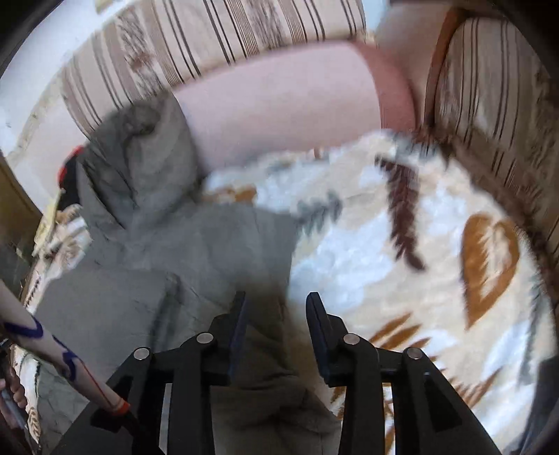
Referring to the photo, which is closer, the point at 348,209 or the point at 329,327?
the point at 329,327

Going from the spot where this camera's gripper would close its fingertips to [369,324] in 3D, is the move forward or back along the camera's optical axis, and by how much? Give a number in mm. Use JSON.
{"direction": "forward", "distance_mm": 32}

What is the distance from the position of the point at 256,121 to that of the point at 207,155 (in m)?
0.107

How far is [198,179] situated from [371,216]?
30.2cm

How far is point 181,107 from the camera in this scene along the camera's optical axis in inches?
12.37

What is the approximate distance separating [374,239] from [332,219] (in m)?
0.055

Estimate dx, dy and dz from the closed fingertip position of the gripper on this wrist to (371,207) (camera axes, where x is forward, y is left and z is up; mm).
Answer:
(107, -113, 77)

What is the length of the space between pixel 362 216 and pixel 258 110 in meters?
0.240

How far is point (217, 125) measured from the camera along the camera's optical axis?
321 millimetres

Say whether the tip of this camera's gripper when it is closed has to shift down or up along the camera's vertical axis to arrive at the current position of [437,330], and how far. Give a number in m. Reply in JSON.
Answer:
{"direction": "down", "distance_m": 0.040}

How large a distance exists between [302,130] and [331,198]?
0.145 metres

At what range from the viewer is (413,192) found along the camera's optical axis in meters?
0.226

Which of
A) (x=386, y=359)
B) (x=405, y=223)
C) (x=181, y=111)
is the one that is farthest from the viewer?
(x=181, y=111)

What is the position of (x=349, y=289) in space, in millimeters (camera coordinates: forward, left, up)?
(187, -67, -43)

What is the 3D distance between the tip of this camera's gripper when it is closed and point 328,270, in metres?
0.090

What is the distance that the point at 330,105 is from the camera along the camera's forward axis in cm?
29.4

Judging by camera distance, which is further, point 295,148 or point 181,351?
point 295,148

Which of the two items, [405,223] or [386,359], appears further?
[405,223]

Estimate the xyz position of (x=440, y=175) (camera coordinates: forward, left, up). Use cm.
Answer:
(23.2, -23.6, 9.6)

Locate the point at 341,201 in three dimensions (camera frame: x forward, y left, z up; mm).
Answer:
(258, -82, 51)

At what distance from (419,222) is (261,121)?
282 millimetres

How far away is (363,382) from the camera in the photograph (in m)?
0.053

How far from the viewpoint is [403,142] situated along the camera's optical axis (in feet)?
0.966

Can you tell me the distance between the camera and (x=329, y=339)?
0.077 metres

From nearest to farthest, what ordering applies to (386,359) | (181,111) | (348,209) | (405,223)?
(386,359)
(405,223)
(348,209)
(181,111)

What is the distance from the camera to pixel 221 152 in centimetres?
34.8

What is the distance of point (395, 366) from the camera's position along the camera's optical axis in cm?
6.2
